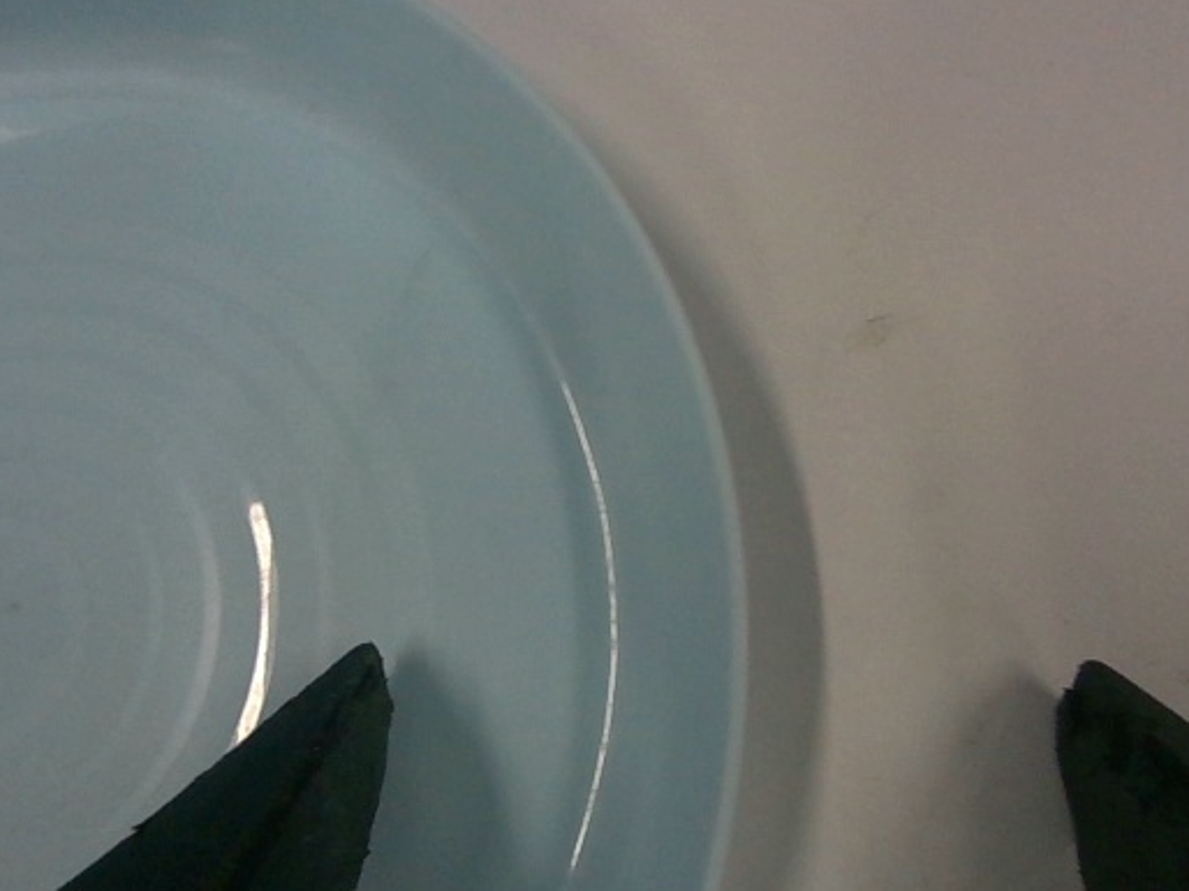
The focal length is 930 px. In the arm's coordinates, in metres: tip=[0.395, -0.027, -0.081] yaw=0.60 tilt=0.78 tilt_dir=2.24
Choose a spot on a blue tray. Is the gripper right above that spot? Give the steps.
Blue tray: pixel (181, 429)
Going straight down, the gripper lands at: (715, 680)
Gap right in the image ~ -0.066 m
Gap up in the image ~ 0.029 m
Image right, in the arm's axes = (cos(yaw), sin(yaw)) = (cos(0.60), sin(0.60)) = (0.825, 0.565)
Image up, in the arm's axes = (-sin(yaw), cos(yaw)) = (-0.565, 0.825)
Move = gap right * image right + gap up * image up = -0.066 * (0.825, 0.565) + 0.029 * (-0.565, 0.825) = (-0.071, -0.013) m
New position = tip + move = (0.395, -0.027) + (-0.071, -0.013) = (0.324, -0.040) m
Length of the move = sqrt((-0.071)**2 + (-0.013)**2) = 0.072 m
Lined up (within 0.02 m)? 0.072 >= 0.02, so no
